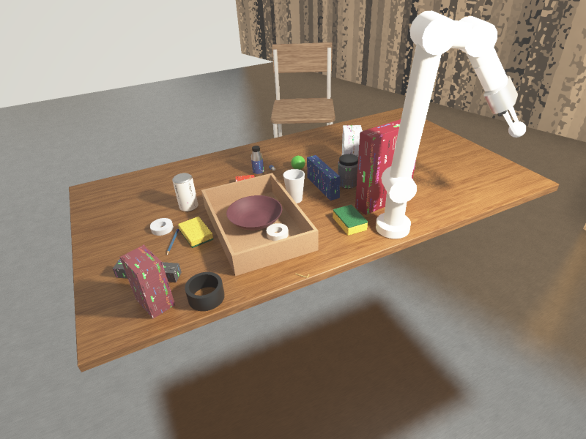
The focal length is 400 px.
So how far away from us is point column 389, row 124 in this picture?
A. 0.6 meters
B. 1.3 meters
B
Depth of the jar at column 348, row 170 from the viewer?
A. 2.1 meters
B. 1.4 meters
B
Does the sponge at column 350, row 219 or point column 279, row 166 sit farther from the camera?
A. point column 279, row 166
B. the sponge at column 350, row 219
A
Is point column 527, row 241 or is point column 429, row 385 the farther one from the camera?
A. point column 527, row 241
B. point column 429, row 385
A
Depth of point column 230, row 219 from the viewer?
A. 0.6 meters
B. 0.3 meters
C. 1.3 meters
C
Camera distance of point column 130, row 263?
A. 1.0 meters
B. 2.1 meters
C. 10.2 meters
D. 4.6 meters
A
